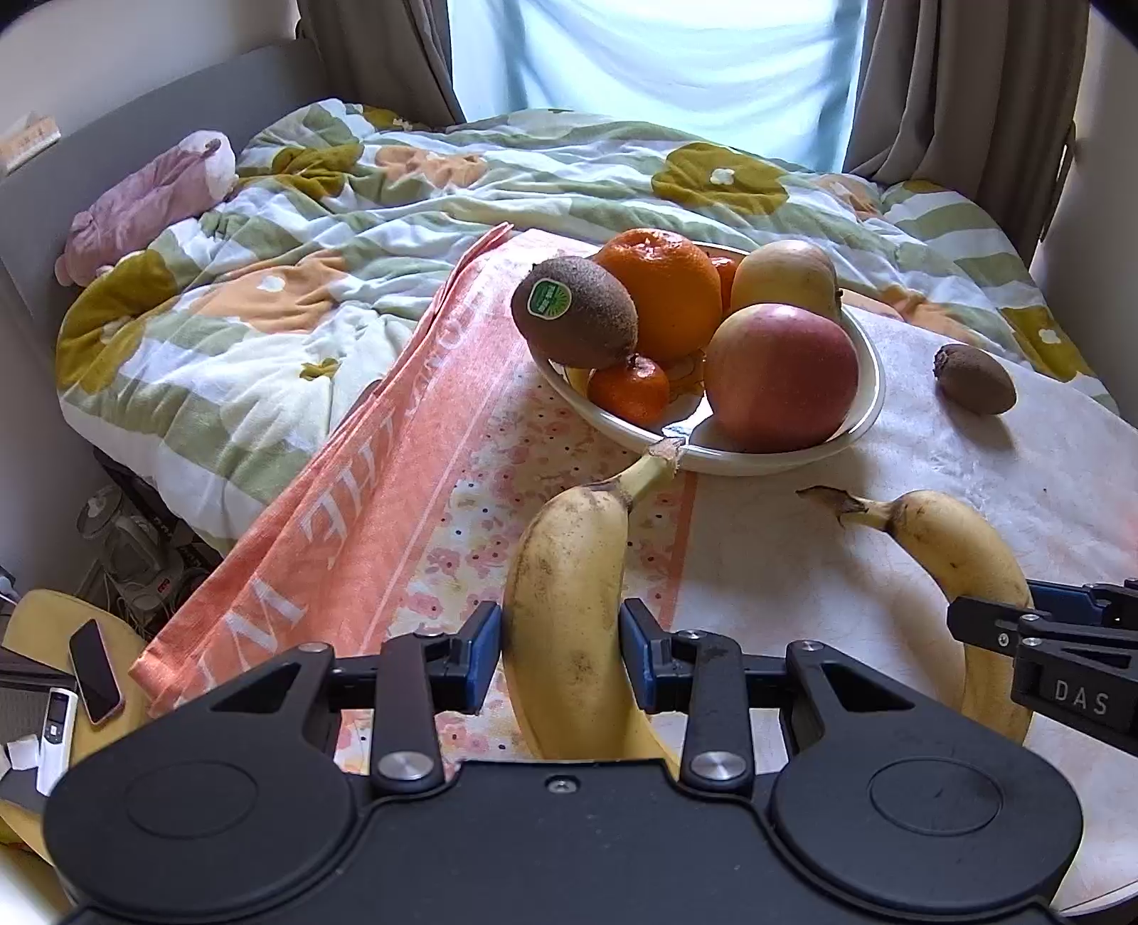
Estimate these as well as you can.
Operator: Please state where the small mandarin is relative to the camera as three numbers (x, y, z) in cm, using axes x forward, y right, z up.
Robot: (23.9, 3.2, 4.8)
Operator: Give three numbers, x, y, z, in cm: the position of the banana relative to the camera, with axes x forward, y right, z up.
Robot: (13.3, 0.2, -2.9)
Operator: Express the location of the kiwi relative to the camera as a 3D vector in cm, with the axes being x forward, y right, z up.
Robot: (22.1, 0.7, 7.7)
